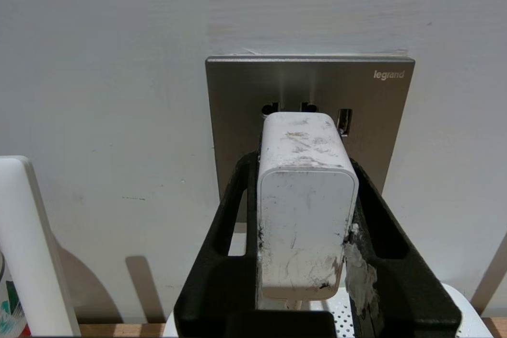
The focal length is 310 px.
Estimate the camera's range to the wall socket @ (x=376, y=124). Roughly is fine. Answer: approximately 6 inches
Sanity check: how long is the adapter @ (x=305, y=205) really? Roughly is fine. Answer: approximately 3 inches
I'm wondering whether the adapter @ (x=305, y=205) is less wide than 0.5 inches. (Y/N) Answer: N
